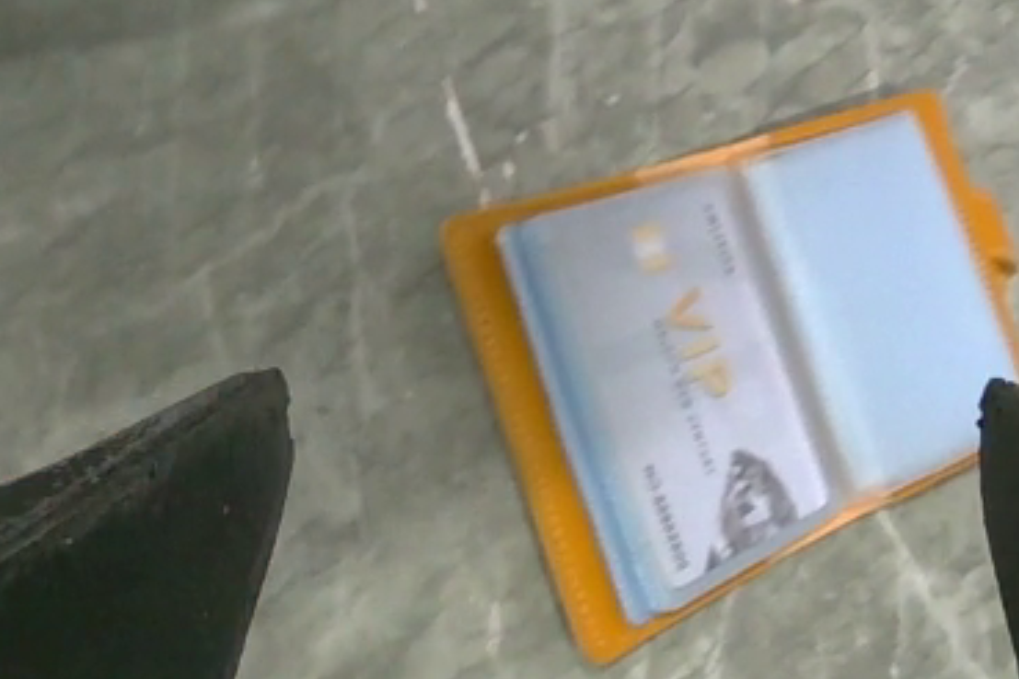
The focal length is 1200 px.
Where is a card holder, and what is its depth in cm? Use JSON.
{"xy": [735, 307], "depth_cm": 29.6}
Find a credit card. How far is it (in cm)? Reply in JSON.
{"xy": [686, 434], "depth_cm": 28.0}
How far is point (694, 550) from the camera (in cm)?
27.4
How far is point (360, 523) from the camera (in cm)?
24.7
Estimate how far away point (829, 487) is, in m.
0.302
